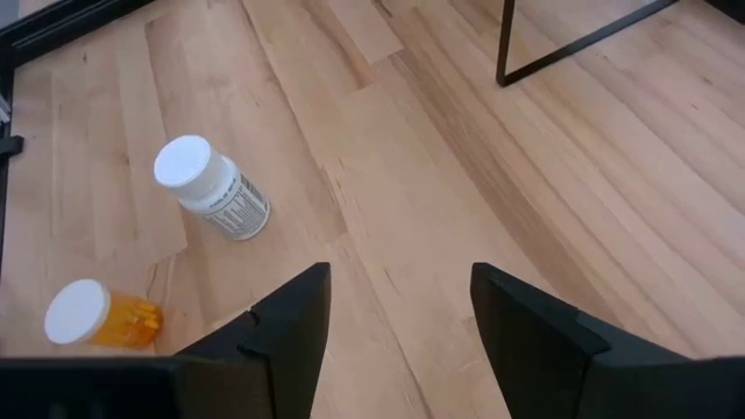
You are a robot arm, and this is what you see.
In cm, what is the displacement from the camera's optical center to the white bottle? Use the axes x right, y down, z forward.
-11.5, -2.4, 25.9
